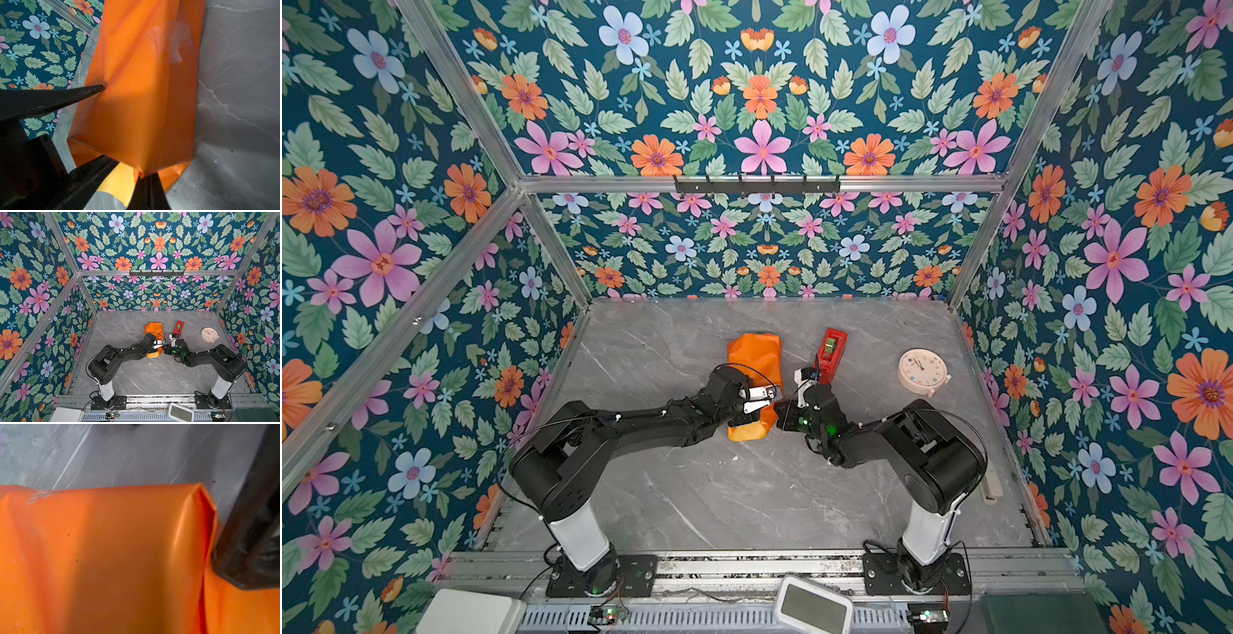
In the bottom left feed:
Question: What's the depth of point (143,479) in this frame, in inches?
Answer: Roughly 6.7 inches

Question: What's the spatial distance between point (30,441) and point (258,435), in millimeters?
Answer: Roughly 272 millimeters

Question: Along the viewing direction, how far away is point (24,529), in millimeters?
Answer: Roughly 105 millimeters

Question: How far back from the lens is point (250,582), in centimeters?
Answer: Roughly 7.5 centimeters

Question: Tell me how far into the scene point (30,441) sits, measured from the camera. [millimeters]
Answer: Roughly 281 millimeters

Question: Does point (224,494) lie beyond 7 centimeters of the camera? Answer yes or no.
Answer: Yes

